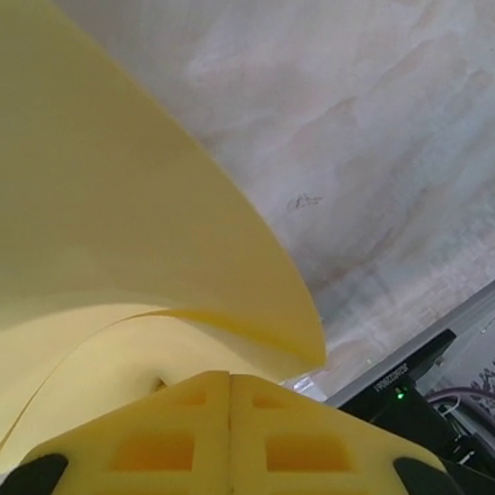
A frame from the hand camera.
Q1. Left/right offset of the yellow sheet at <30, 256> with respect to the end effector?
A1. About 31 mm to the left.

